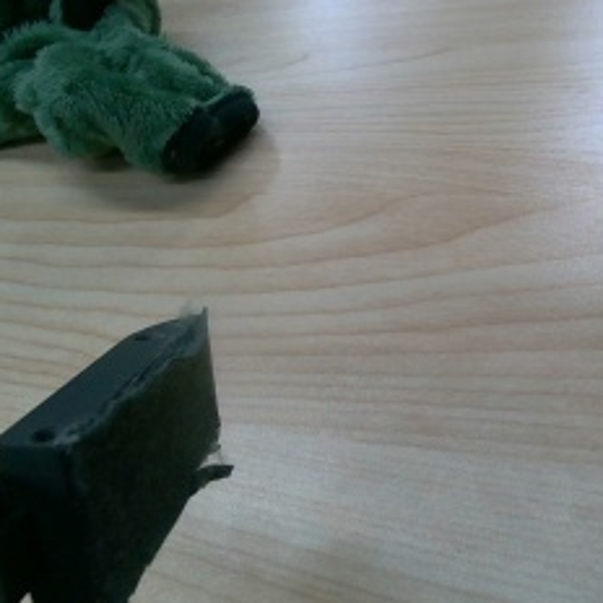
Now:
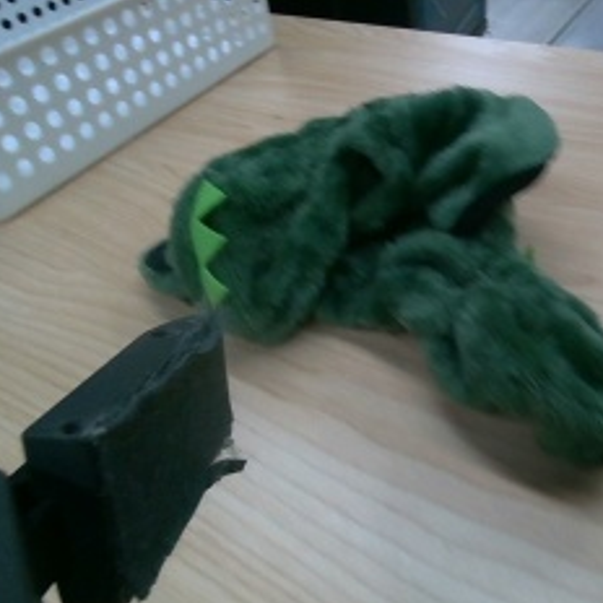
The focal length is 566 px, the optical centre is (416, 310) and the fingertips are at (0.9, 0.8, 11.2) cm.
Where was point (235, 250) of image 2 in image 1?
out of view
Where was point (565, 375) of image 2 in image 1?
[145, 94]
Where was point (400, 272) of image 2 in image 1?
[12, 65]
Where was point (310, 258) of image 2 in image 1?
out of view
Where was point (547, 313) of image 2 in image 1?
[137, 55]
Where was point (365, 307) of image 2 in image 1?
out of view
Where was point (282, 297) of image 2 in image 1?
out of view
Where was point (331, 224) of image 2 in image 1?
out of view
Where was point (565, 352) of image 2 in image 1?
[146, 76]
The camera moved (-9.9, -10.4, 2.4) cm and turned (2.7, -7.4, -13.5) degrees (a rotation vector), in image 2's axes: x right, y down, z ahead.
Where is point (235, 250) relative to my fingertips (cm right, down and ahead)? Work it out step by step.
Match in image 1: out of view, so can't triangulate
Estimated depth ≈ 22.9 cm
Right of the camera = (x − centre x) × depth / focal length = (235 − 416) × 22.9 / 566 = -7.3 cm
Down from the camera = (y − centre y) × depth / focal length = (250 − 310) × 22.9 / 566 = -2.4 cm
From the fingertips = (right, down, depth) − fingertips = (-7.3, -2.4, 22.9) − (0.9, 0.8, 11.2) = (-8.2, -3.2, 11.7) cm
Between the fingers? no
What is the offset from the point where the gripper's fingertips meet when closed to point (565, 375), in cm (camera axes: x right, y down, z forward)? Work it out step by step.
Match in image 1: (145, 94)
Lens distortion: small
With the camera's turn undone = (145, 94) rotated by (-2.7, 7.4, 13.5) degrees = (284, 88)
Parallax in y = 88 − 375 = -287 px
Pixels from centre = 88 − 310 = -222 px
Depth = (focal length × move down − pixels from centre × move ahead) / parallax = (566 × (-10.4) − (-222) × 2.4) / (-287) = (-5886.4 − (-532.8)) / (-287) = -5353.6 / (-287) = 18.7 cm
Right of the camera = (x − centre x) × depth / focal length = (565 − 416) × 18.7 / 566 = 4.9 cm
Down from the camera = (y − centre y) × depth / focal length = (375 − 310) × 18.7 / 566 = 2.1 cm
From the fingertips = (right, down, depth) − fingertips = (4.9, 2.1, 18.7) − (0.9, 0.8, 11.2) = (4.0, 1.3, 7.5) cm
Between the fingers? no
